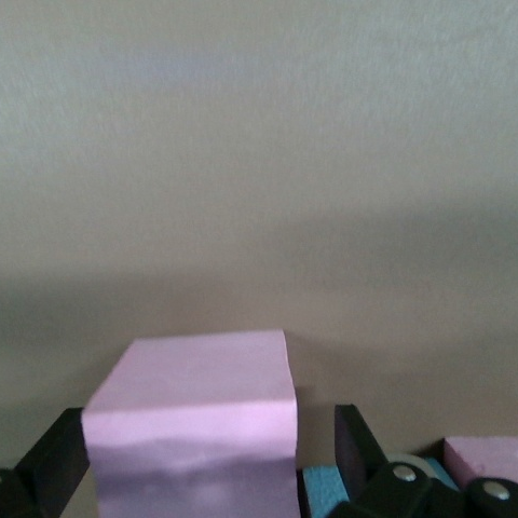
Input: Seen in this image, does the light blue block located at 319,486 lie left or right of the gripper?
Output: Right
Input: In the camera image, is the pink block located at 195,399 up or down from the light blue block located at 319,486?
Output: Up
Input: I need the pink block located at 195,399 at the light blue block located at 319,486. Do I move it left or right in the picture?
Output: Right
